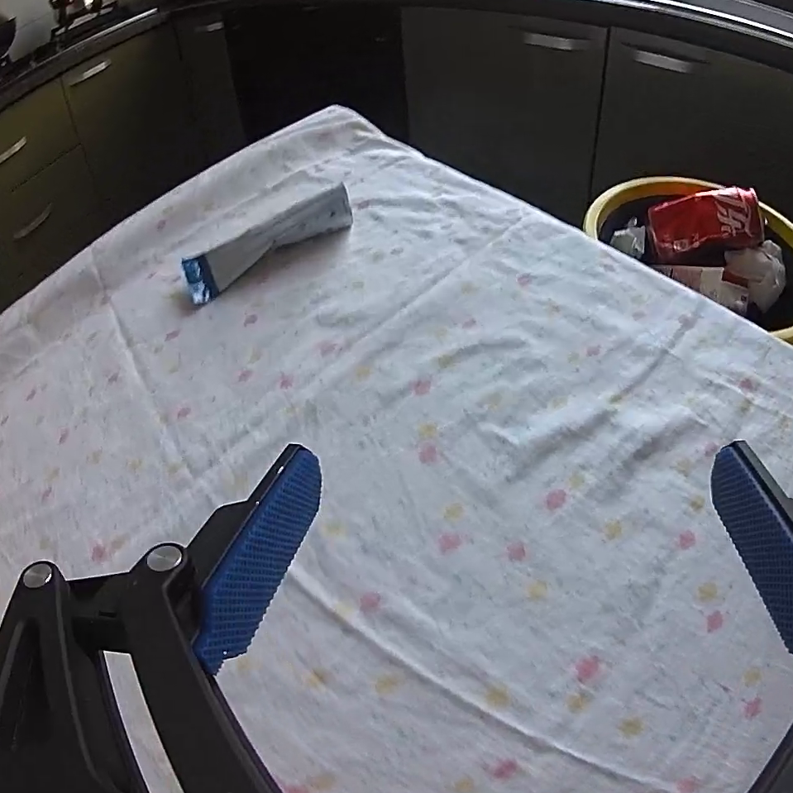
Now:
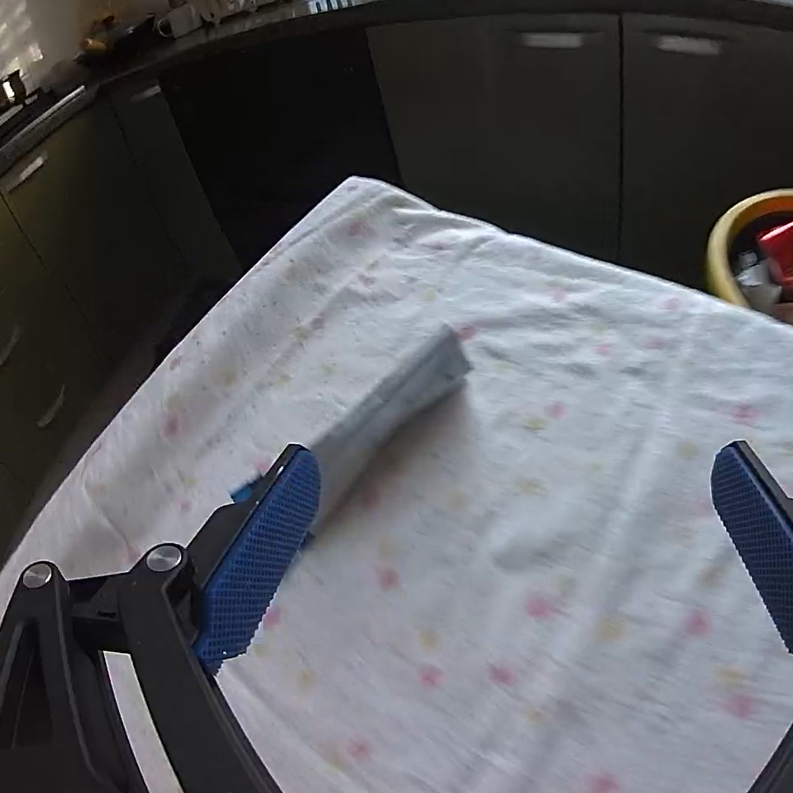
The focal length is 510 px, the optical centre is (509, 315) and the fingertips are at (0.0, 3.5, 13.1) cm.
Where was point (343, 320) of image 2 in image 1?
[294, 188]
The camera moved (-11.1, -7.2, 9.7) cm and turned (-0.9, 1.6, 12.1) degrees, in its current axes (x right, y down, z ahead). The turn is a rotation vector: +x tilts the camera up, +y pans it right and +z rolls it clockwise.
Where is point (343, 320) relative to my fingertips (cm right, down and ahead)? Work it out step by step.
In image 1: (294, 188)
Lens distortion: too large to triangulate
Estimated depth ≈ 27.7 cm
Right of the camera ≈ -9.4 cm
Down from the camera ≈ 0.3 cm
Offset = (right, down, depth) - fingertips = (-9.4, 0.3, 27.7) - (0.0, 3.5, 13.1) = (-9.4, -3.2, 14.6) cm
Between the fingers? no
